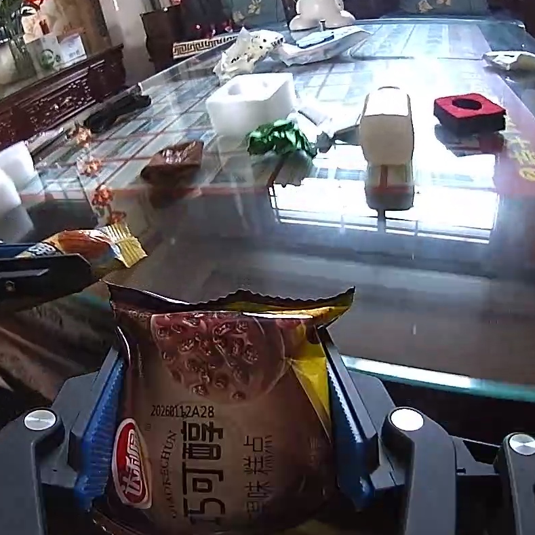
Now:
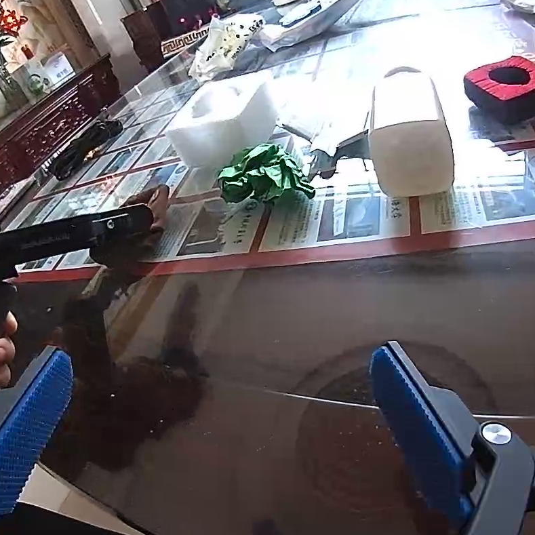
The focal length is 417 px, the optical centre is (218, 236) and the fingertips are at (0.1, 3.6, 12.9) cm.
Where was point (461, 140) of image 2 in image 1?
[423, 140]
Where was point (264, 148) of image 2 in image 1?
[284, 122]
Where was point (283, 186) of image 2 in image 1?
[296, 146]
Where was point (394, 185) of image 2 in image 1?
[372, 154]
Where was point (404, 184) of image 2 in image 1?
[378, 155]
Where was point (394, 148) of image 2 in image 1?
[374, 130]
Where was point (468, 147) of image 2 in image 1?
[428, 147]
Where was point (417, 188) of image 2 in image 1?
[386, 158]
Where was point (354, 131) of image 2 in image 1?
[348, 124]
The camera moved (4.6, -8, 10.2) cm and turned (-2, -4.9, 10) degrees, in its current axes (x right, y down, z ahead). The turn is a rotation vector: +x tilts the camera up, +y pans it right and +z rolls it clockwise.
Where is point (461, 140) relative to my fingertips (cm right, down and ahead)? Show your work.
In image 1: (423, 140)
Lens distortion: too large to triangulate
Estimated depth: about 26.4 cm
Right of the camera: about 17.9 cm
Down from the camera: about -7.0 cm
Offset = (right, down, depth) - fingertips = (17.9, -7.0, 26.4) - (0.1, 3.6, 12.9) = (17.8, -10.6, 13.5) cm
Is that point where the fingertips would close? no
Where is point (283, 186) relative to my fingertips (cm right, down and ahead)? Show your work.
In image 1: (296, 146)
Lens distortion: small
Corrected for the turn = (296, 146) rotated by (2, 4.9, -10) degrees = (316, 113)
Shift in y = 113 - 186 = -73 px
Pixels from centre = 113 - 236 = -123 px
Depth = (focal length * move down - pixels from centre * move ahead) / shift = (417 * (-8) - (-123) * 10.2) / (-73) = (-3336 - (-1254.6)) / (-73) = -2081.4 / (-73) = 28.5 cm
Right of the camera = (x - centre x) * depth / focal length = (283 - 218) * 28.5 / 417 = 4.4 cm
Down from the camera = (y - centre y) * depth / focal length = (186 - 236) * 28.5 / 417 = -3.4 cm
Offset = (right, down, depth) - fingertips = (4.4, -3.4, 28.5) - (0.1, 3.6, 12.9) = (4.3, -7.0, 15.6) cm
Is that point where the fingertips would close? no
